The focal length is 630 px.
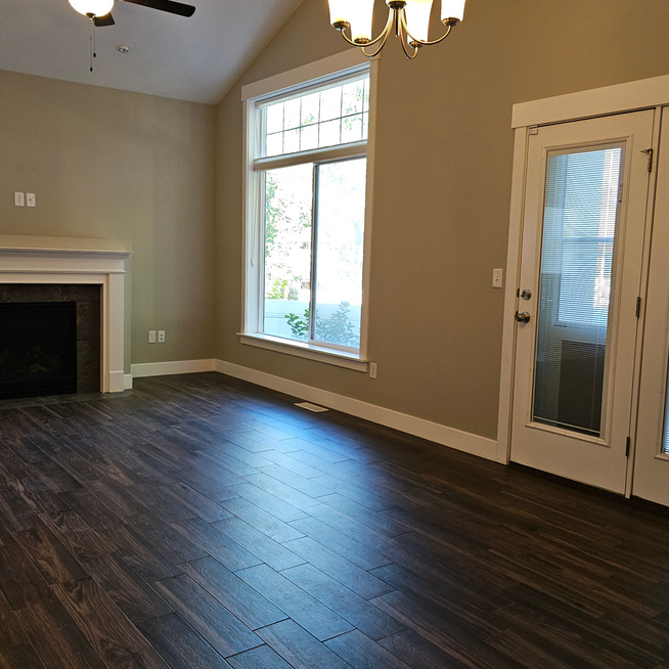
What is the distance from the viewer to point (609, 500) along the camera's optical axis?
3455 millimetres

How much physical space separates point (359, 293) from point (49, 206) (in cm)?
300

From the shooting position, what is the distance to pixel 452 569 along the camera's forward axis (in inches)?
102

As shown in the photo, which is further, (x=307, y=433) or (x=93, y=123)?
(x=93, y=123)

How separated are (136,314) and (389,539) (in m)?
4.31

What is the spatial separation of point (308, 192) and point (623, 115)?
2.94 m

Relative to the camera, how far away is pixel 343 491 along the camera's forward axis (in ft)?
11.3

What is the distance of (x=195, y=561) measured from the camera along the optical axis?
8.48 feet

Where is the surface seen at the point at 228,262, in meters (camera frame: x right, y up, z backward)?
(-1.12, 0.76, -6.65)

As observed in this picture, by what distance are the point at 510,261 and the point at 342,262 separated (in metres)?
1.76

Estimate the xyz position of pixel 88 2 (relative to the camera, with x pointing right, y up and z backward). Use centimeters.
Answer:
(-138, 186, -350)

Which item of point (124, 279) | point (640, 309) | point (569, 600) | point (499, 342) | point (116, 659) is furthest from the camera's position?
point (124, 279)

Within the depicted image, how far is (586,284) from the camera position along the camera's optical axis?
3.58m

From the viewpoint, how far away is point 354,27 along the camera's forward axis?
2781mm

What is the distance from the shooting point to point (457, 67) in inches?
163

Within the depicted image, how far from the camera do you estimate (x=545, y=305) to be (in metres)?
3.78

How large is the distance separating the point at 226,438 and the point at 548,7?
3.32m

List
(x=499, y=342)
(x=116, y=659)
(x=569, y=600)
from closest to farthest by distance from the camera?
(x=116, y=659)
(x=569, y=600)
(x=499, y=342)

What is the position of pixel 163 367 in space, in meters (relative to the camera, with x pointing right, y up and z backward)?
(-1.80, -0.35, -6.58)

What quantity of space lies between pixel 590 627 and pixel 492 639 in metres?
0.38

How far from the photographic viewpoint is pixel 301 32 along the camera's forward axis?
5480 millimetres

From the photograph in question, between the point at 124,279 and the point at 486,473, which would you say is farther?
the point at 124,279
